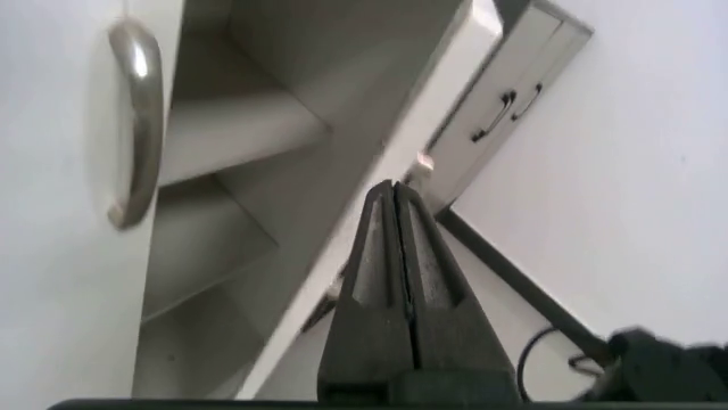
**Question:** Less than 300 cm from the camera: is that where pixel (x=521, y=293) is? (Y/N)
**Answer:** Y.

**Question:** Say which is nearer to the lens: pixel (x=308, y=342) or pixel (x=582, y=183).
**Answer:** Pixel (x=308, y=342).

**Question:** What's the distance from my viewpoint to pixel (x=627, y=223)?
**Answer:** 112.2 cm.

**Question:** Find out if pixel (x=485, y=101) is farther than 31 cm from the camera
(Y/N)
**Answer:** Y.

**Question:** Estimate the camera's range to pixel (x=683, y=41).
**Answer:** 93.4 cm.

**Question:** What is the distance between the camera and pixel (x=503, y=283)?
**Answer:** 139.3 cm.

